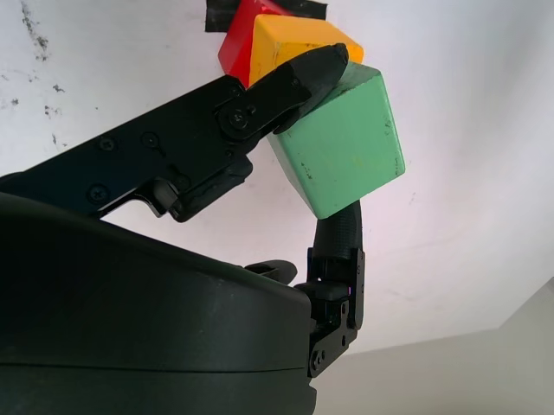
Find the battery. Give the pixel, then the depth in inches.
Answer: I can't tell, because I don't see any battery.
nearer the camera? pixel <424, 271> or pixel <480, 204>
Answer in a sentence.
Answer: The closer one is pixel <480, 204>.
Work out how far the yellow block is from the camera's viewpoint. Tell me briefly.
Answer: Depth: 6.2 inches.
